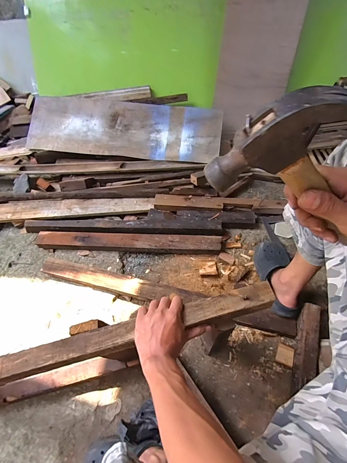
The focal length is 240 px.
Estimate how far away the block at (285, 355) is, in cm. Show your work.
Opposite edges: (286, 345), (282, 365)
True size ≈ 6.2 cm
Size in pixels = √((286 - 282)² + (365 - 345)²) = 20 px
Depth = focal length × true size / size in pixels = 240 × 6.2 / 20 = 74.4 cm
